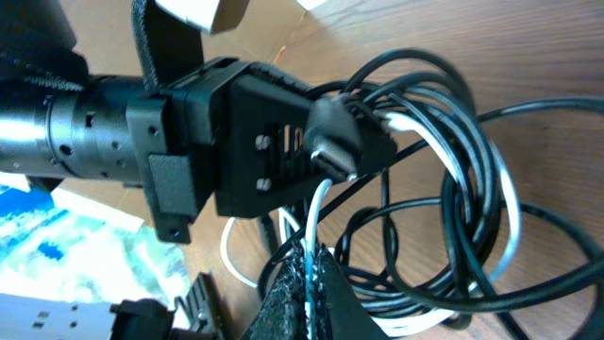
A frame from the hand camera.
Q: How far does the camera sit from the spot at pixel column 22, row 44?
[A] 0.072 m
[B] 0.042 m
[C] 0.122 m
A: [C] 0.122 m
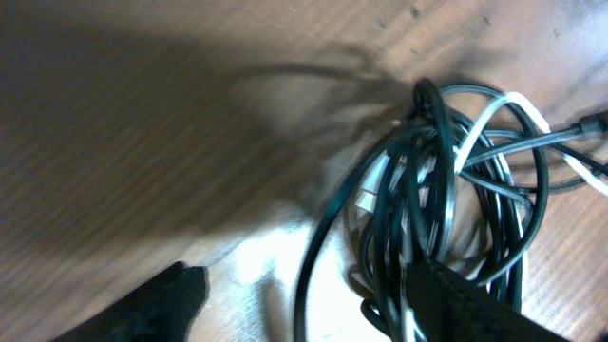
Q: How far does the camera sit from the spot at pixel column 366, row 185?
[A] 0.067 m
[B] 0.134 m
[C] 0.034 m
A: [B] 0.134 m
